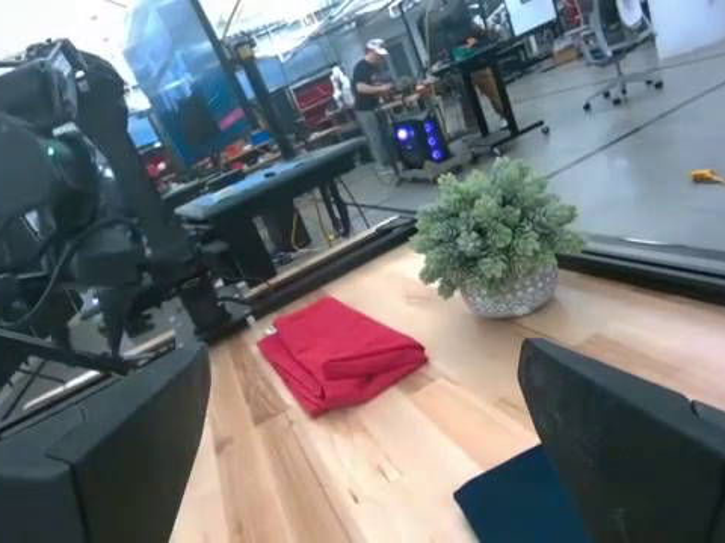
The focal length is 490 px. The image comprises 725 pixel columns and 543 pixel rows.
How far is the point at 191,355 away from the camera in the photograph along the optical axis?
95 mm

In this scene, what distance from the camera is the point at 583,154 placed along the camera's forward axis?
3.701 m

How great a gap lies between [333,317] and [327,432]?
8.44 inches

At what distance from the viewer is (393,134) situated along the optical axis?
453.0 cm

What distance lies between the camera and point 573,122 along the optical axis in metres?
4.668

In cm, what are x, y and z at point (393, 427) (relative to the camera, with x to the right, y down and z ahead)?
(2.4, 12.8, 40.5)

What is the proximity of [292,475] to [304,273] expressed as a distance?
0.481 metres

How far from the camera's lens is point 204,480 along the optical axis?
428mm

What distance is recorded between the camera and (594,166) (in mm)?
3408

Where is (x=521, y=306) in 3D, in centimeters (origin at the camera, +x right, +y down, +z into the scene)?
(14.6, 3.3, 47.0)

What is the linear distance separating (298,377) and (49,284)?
0.849 feet

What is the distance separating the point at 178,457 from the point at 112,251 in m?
0.394

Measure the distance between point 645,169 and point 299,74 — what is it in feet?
9.248

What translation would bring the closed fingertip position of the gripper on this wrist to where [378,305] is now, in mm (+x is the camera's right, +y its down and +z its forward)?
(18, 25, 529)

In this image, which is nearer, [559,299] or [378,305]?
[559,299]

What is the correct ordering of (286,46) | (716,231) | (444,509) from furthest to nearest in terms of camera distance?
(286,46), (716,231), (444,509)

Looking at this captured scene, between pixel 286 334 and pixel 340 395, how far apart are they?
0.671 feet

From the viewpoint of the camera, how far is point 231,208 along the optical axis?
3.783ft

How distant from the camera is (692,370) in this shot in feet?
1.141

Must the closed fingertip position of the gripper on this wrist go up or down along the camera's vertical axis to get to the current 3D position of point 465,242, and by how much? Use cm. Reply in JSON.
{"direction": "up", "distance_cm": 4.4}

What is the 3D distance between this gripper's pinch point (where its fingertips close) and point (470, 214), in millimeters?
338

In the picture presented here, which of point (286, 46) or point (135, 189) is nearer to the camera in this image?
point (135, 189)

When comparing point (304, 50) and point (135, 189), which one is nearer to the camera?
point (135, 189)

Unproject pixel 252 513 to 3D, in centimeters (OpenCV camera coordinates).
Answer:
(-8.5, 18.7, 36.9)

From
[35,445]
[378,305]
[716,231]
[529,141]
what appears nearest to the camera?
[35,445]

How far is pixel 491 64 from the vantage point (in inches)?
175.51

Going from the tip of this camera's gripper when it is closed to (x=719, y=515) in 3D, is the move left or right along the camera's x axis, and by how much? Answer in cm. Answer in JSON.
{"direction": "right", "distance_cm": 4.3}
